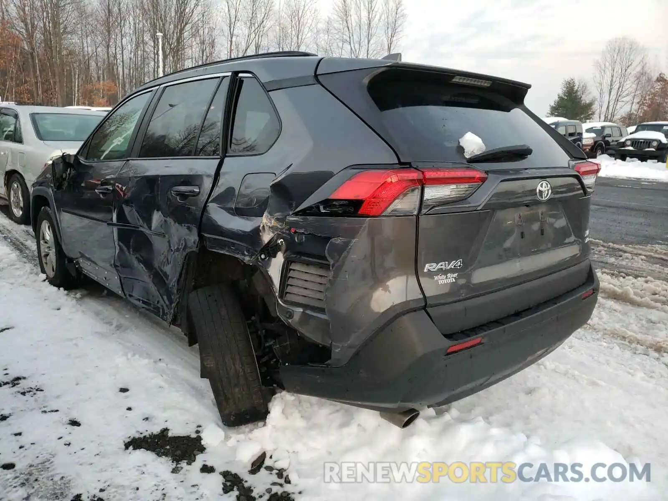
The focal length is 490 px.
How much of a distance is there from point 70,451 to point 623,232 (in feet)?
24.5

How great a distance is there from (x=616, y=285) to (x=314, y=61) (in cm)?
394

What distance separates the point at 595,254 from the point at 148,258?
512 cm

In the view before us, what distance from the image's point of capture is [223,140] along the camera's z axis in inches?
101

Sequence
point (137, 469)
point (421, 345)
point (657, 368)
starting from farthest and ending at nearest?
1. point (657, 368)
2. point (137, 469)
3. point (421, 345)

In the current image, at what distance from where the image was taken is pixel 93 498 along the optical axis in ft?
6.90

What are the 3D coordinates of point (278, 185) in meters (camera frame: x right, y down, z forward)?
(-0.24, -0.28, 2.09)

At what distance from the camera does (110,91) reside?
4794 centimetres

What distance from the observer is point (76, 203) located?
155 inches

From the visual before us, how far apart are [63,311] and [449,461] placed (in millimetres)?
3383

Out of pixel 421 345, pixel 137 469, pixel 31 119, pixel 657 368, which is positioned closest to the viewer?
pixel 421 345

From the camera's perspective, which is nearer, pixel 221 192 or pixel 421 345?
pixel 421 345

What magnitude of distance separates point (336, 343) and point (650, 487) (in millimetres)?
1513

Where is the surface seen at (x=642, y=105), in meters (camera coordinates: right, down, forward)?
(39.95, -18.72, 63.22)

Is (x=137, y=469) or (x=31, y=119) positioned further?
(x=31, y=119)

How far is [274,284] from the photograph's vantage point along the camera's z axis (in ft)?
6.91

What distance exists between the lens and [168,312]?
9.57ft

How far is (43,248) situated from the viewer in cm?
478

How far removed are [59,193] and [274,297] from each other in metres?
3.06

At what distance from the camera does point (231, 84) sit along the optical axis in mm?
2641

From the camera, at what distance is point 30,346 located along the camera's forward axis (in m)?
3.45

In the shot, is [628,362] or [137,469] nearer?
[137,469]

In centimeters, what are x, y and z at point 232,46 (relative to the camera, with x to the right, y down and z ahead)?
(-758, -1523, 3656)
